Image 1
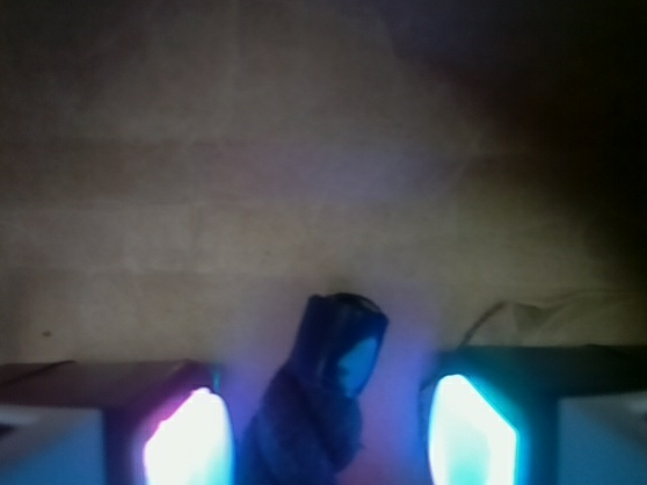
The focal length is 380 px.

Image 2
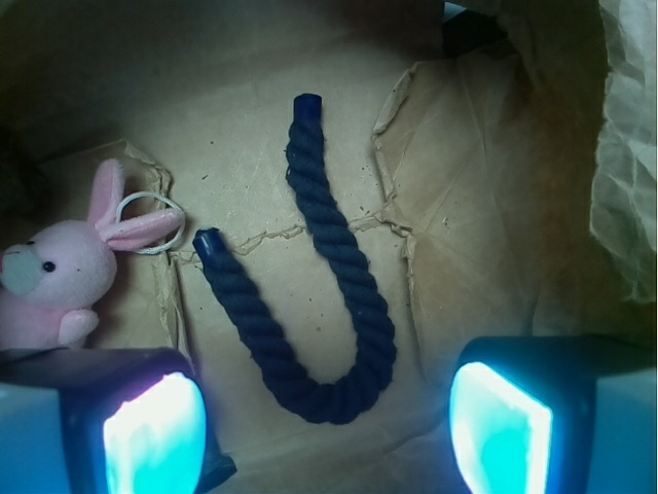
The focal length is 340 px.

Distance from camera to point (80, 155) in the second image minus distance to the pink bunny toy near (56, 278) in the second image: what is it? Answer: 2.8 cm
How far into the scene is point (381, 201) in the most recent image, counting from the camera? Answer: 15.6 cm
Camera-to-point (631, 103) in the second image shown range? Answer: 6.1 cm
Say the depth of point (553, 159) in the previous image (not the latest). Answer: 6.6 cm
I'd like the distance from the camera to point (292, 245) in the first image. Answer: 6.5 cm
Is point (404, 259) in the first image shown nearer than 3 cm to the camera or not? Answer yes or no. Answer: no
